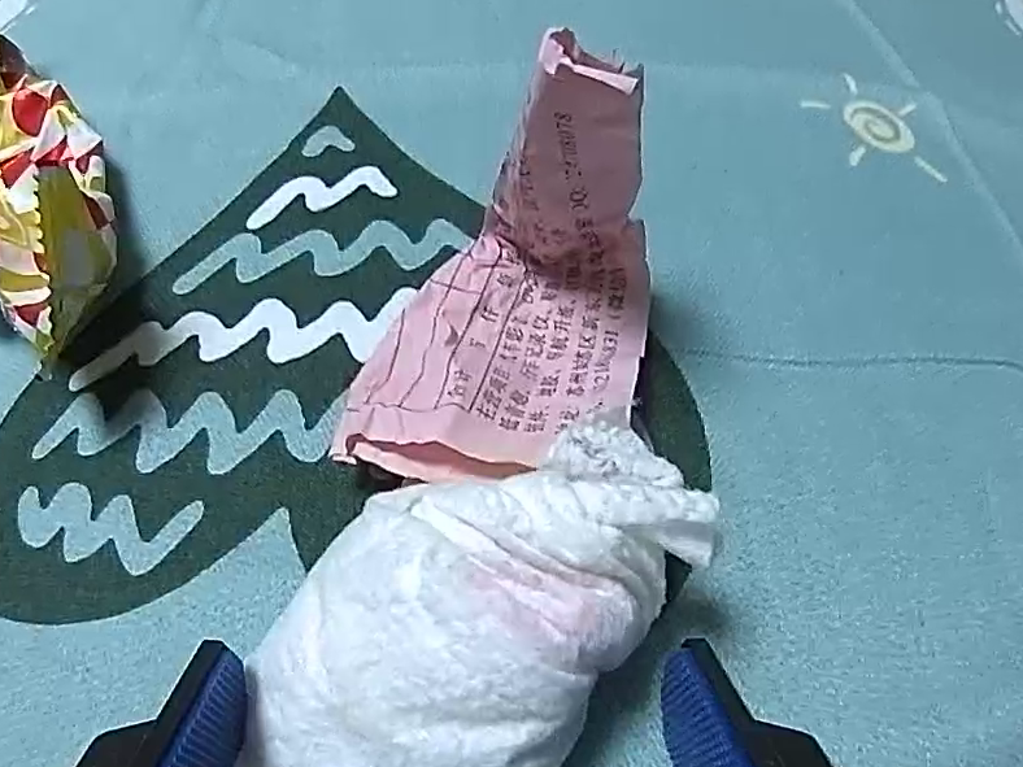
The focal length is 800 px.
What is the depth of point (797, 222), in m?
0.177
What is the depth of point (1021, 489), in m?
0.137
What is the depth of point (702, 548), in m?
0.109
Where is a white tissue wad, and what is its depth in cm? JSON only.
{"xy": [421, 679], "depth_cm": 10.1}
